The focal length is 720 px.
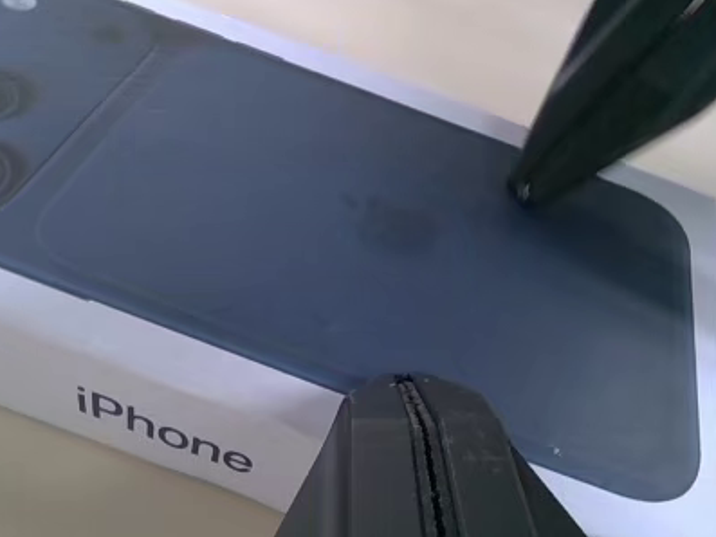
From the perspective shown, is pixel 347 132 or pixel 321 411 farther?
pixel 347 132

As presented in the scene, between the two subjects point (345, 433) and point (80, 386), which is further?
point (80, 386)

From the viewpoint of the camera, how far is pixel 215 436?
100mm

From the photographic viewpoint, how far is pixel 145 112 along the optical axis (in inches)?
5.32

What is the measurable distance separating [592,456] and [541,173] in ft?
0.19

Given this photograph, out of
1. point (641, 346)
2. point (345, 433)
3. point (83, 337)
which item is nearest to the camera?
point (345, 433)

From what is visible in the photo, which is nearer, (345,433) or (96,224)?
(345,433)

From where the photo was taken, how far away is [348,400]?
8.8 cm

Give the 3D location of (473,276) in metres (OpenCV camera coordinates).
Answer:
(0.020, 0.002, 0.123)

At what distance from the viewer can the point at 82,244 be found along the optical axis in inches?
4.27

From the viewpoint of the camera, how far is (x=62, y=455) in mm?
113

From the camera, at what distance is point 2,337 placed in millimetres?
99

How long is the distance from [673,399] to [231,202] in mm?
81

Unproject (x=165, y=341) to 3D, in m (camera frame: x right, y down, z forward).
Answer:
(-0.027, 0.010, 0.099)

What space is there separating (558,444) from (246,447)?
46 mm

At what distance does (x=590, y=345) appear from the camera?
0.394 feet

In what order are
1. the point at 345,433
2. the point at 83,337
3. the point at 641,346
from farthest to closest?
the point at 641,346 > the point at 83,337 > the point at 345,433

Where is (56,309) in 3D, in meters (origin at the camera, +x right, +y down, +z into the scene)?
(-0.043, 0.006, 0.100)

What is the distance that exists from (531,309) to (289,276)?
0.04 metres

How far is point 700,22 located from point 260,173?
8.3cm

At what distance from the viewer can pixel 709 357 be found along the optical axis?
0.416 ft

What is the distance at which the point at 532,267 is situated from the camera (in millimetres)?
129
